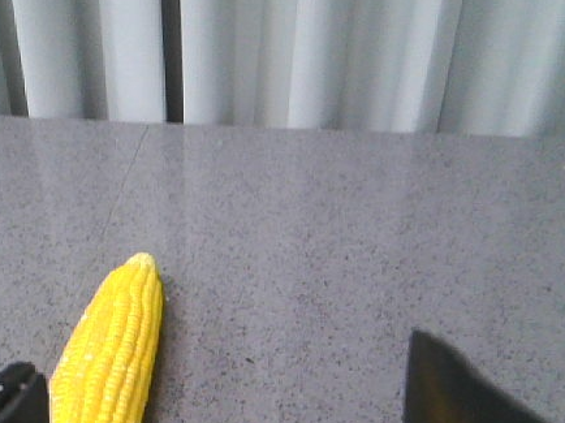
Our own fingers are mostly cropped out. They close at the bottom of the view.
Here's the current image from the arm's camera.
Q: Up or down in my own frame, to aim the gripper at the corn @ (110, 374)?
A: down
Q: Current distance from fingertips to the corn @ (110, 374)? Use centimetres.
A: 22.3 cm
